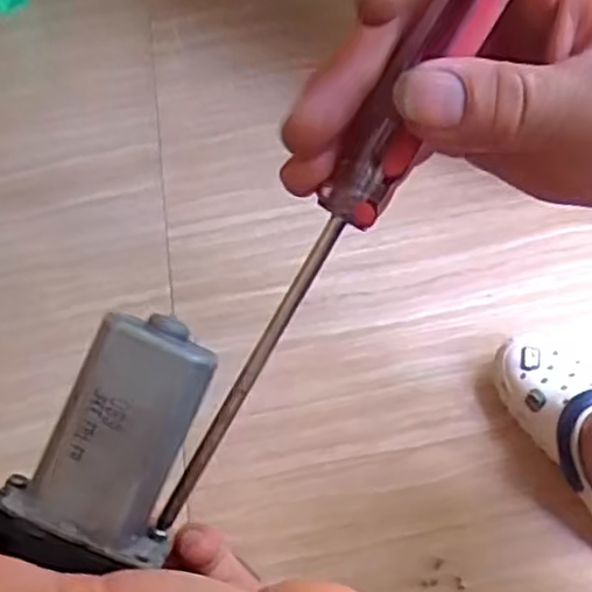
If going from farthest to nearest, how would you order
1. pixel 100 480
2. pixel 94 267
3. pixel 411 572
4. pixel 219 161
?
pixel 219 161, pixel 94 267, pixel 411 572, pixel 100 480

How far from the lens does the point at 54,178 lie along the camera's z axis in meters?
1.123

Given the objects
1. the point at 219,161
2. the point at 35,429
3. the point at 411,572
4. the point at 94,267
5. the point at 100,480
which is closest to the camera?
the point at 100,480

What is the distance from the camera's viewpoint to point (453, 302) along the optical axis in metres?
0.902

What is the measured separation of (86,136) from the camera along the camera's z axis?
1.152m

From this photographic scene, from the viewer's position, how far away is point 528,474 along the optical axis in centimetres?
77.4

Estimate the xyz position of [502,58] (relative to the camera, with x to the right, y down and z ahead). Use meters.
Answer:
(0.060, -0.069, 0.219)

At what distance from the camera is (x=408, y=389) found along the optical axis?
84.3 cm

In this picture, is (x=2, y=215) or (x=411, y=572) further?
(x=2, y=215)

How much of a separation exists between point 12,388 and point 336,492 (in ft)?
1.310

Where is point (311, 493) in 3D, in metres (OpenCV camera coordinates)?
(0.017, 0.210, 0.788)

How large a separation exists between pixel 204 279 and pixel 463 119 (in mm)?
805

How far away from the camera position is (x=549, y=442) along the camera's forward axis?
74.2 centimetres

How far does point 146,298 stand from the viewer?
916mm

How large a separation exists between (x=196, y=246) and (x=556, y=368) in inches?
19.84

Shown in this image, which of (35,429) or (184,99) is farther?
(184,99)

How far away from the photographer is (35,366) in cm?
89.6

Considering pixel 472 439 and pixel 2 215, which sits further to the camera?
pixel 2 215

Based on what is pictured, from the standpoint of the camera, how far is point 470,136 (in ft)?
0.710

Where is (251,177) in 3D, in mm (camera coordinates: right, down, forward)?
(-62, -166, 1072)

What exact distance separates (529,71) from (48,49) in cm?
116.5

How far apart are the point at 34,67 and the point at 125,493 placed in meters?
1.143

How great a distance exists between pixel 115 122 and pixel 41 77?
0.542ft
